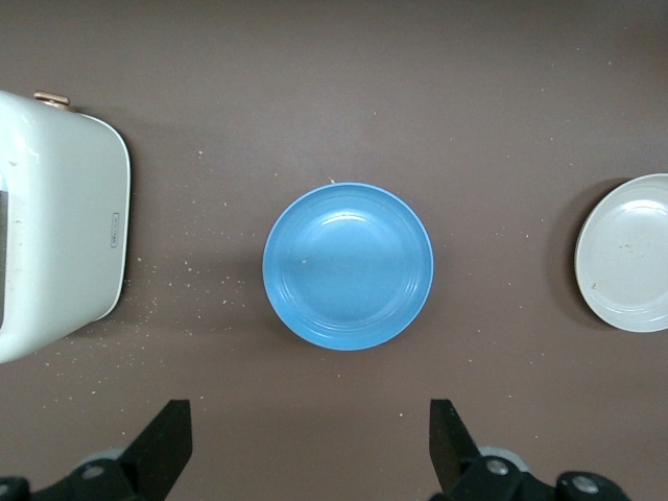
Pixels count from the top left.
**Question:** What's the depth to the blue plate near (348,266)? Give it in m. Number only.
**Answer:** 0.486

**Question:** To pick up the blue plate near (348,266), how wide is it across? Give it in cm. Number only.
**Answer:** 19.8

